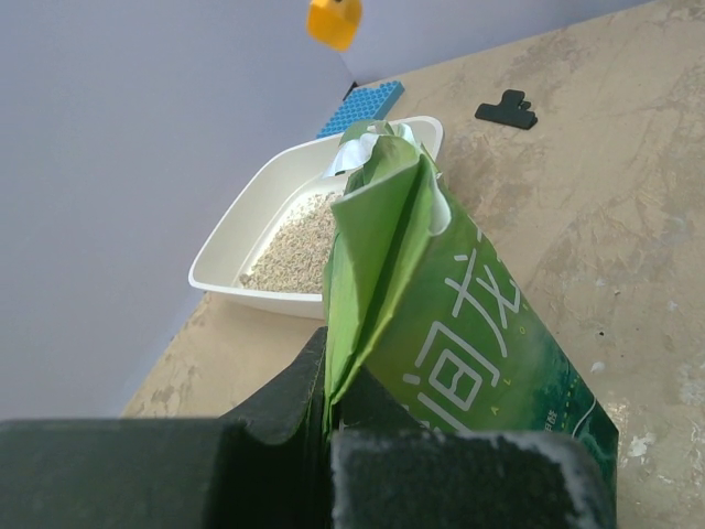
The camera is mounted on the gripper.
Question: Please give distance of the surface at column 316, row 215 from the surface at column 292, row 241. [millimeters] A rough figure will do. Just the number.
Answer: 58

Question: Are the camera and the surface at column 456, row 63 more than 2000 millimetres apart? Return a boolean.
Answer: False

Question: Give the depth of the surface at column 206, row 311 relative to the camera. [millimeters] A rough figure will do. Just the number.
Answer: 678

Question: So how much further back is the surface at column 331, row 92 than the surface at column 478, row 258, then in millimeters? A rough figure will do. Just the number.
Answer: 725

